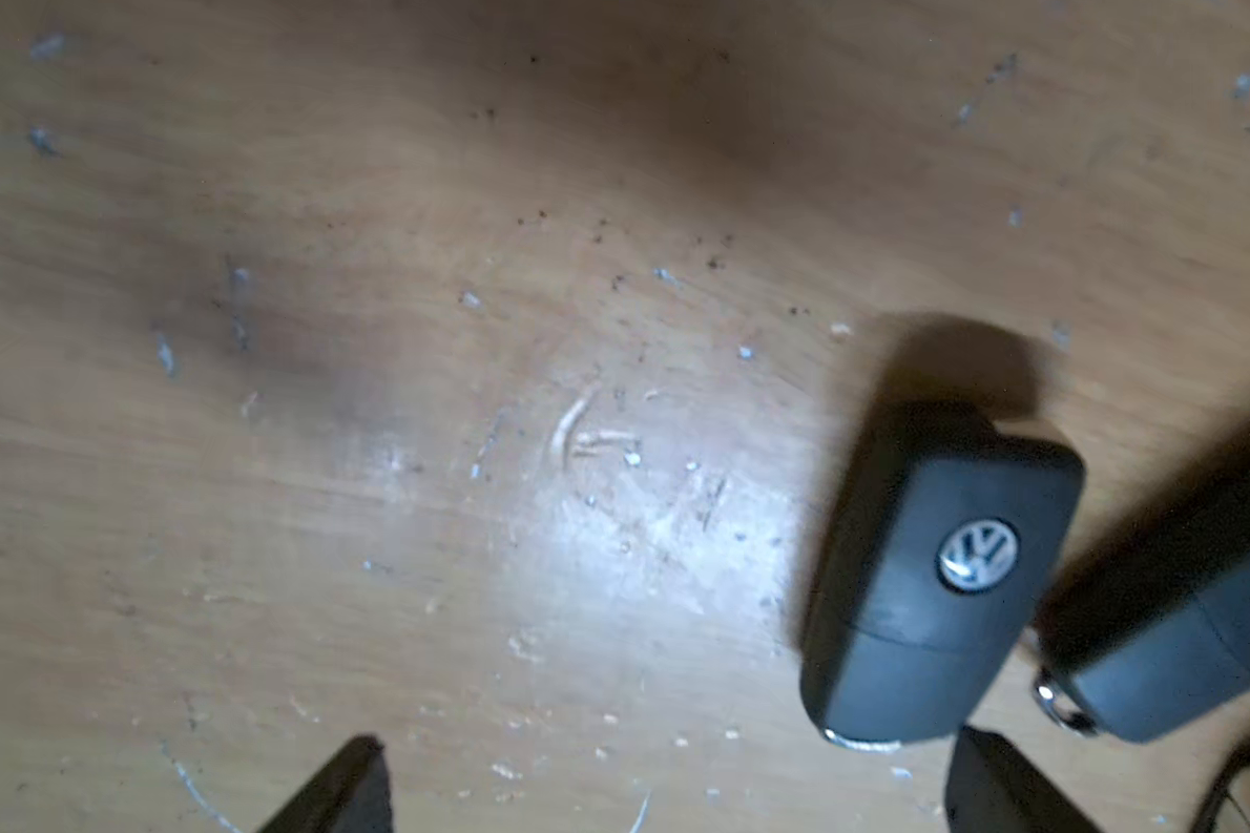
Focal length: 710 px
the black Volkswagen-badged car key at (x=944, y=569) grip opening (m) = 0.035
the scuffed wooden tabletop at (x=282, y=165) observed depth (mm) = 96
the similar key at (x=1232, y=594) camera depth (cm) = 12.2
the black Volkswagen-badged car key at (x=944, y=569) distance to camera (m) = 0.113
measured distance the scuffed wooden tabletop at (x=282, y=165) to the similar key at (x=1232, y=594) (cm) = 16.5
